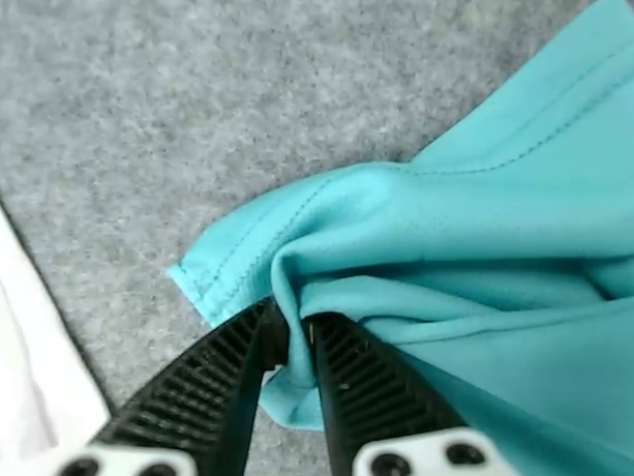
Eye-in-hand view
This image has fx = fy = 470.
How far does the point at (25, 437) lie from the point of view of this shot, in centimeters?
Maybe 14.2 centimeters.
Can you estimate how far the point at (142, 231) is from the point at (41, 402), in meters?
Estimated: 0.063 meters.
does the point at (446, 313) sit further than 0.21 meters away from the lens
no
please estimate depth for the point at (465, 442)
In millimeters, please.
It's roughly 76 millimeters from the lens.
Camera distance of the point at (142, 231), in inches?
Depth: 5.4 inches.
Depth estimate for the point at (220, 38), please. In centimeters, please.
Roughly 12.8 centimeters.
